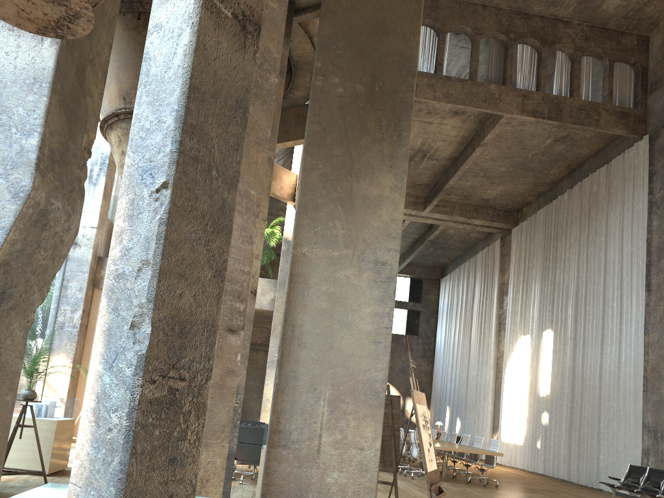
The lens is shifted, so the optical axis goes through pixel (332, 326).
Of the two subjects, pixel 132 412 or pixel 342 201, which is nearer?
pixel 132 412

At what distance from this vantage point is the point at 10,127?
17.3 feet

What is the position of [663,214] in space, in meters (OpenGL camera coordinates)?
(7.64, 2.57, -13.16)

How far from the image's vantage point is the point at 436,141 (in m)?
16.8

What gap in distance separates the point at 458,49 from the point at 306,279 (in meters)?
16.7

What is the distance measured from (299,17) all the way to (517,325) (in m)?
14.7

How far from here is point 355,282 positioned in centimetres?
571

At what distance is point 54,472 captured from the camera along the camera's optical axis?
7766 millimetres

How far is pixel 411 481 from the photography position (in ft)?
38.2

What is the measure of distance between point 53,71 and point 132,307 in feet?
15.2

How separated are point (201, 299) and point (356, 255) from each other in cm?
381

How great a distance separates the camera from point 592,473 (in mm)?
14362

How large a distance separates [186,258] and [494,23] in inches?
582

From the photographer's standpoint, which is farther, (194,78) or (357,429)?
(357,429)

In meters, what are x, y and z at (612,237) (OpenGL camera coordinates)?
(7.26, 2.29, -14.76)

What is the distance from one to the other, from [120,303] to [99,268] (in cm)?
1148

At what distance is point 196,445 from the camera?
6.68 ft

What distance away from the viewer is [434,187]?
65.4 ft

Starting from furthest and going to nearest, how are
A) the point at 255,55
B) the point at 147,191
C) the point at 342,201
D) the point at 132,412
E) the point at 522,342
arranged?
the point at 522,342 → the point at 342,201 → the point at 255,55 → the point at 147,191 → the point at 132,412

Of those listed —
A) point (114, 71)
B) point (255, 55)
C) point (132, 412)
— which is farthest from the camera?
point (114, 71)

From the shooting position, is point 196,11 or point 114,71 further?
point 114,71

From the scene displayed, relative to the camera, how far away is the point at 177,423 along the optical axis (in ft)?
6.47

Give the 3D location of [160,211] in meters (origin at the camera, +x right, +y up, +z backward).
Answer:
(-0.59, 0.40, -1.98)
